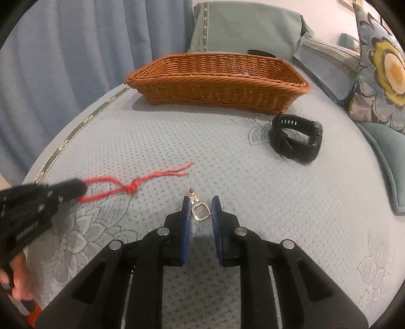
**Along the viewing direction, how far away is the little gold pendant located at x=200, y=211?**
12.3 centimetres

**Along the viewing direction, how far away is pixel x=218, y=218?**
9.2 centimetres

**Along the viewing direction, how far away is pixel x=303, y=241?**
9.6 centimetres

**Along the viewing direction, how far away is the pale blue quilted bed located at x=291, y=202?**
12.1 centimetres

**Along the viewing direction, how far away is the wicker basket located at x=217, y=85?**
18.5 centimetres

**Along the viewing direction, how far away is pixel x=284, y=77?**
23.1 centimetres

